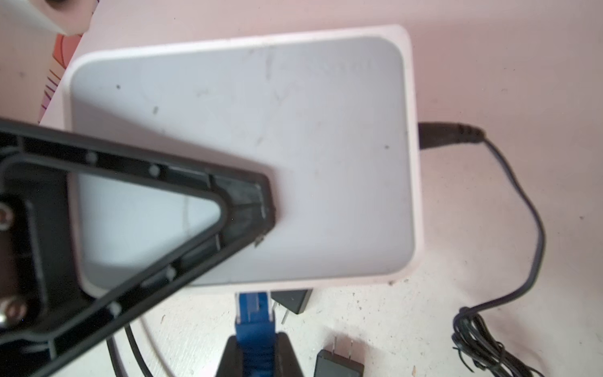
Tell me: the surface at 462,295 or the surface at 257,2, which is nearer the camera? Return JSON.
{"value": "surface at 462,295"}

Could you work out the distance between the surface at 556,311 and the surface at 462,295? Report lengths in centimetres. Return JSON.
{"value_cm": 5.1}

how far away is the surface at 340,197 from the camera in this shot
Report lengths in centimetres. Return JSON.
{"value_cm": 8.2}

